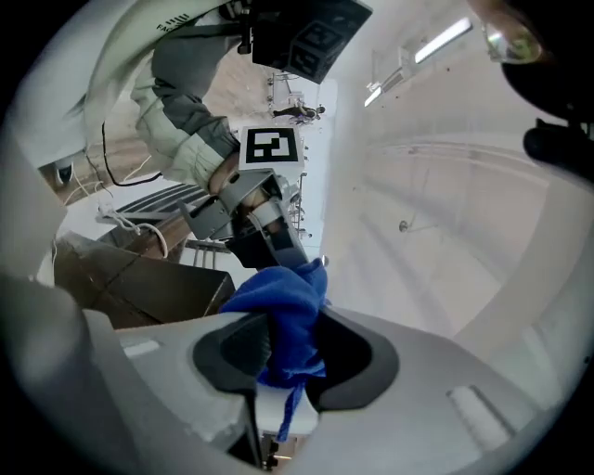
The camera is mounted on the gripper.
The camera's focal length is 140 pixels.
1. Give the pixel coordinates of the blue cloth.
x=284, y=315
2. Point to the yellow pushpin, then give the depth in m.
No yellow pushpin in view, so I can't say.
